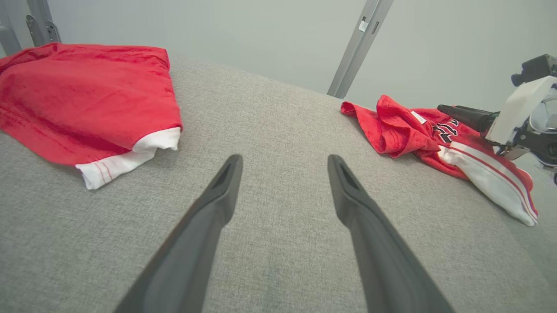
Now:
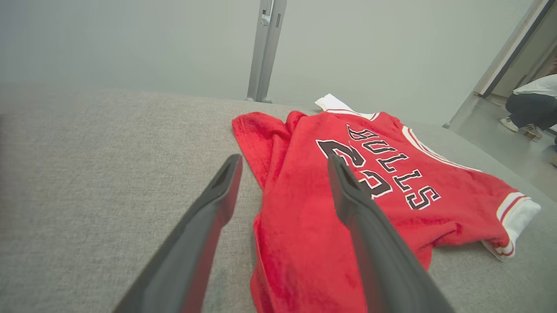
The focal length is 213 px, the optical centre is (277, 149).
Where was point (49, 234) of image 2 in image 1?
[218, 159]
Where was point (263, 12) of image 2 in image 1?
[363, 18]
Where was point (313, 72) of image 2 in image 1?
[397, 82]
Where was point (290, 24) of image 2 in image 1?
[387, 32]
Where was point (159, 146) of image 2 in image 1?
[280, 119]
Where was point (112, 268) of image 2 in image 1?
[260, 192]
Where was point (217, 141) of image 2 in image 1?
[321, 125]
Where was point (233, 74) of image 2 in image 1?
[319, 71]
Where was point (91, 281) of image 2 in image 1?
[247, 196]
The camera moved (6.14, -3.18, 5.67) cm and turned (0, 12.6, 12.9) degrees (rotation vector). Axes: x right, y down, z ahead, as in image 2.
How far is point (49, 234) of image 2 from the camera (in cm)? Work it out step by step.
Match in image 1: (218, 159)
Lens distortion: too large to triangulate
Estimated depth: about 14.3 cm
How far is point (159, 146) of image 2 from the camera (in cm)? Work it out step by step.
Match in image 1: (280, 119)
Lens distortion: small
Without the rotation = (280, 119) rotated by (0, -12.6, -12.9) degrees = (226, 124)
Disparity in x = 226 - 159 = 67 px
Pixels from centre = 226 - 277 = -51 px
Depth = (focal length * move right - pixels from centre * move ahead) / disparity = (213 * 6.14 - (-51) * 5.67) / 67 = (1307.82 - (-289.17)) / 67 = 1596.99 / 67 = 23.8 cm
